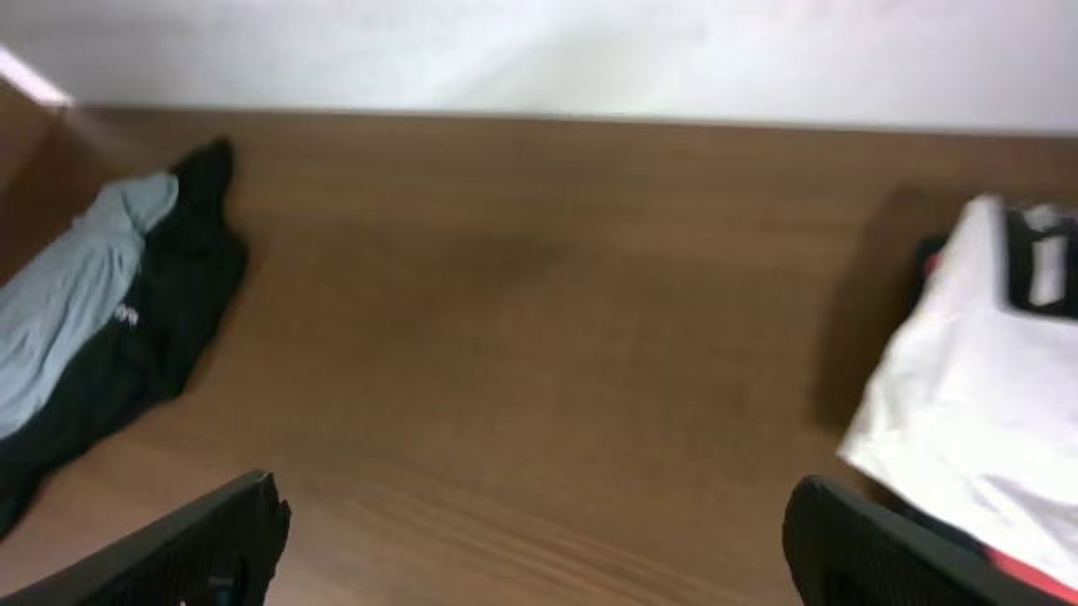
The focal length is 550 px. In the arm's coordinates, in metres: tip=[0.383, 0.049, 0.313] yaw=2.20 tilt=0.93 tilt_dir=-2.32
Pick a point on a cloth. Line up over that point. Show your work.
Cloth: pixel (964, 430)
Going straight down, the gripper lands at: (650, 565)
Error right in the picture ≈ 0.180 m
Error up in the picture ≈ 0.064 m
Picture right, in the arm's axes = (cos(yaw), sin(yaw)) = (cos(2.20), sin(2.20)) = (-0.589, 0.808)
Picture up, in the arm's axes = (-sin(yaw), cos(yaw)) = (-0.808, -0.589)
Move = error right * picture right + error up * picture up = 0.180 * (-0.589, 0.808) + 0.064 * (-0.808, -0.589) = (-0.158, 0.108) m
Goal = tip + move = (0.383, 0.049) + (-0.158, 0.108) = (0.225, 0.157) m
Length of the move = sqrt((-0.158)^2 + 0.108^2) = 0.191 m
Lined up already (within 0.02 m)? 0.191 >= 0.02, so no
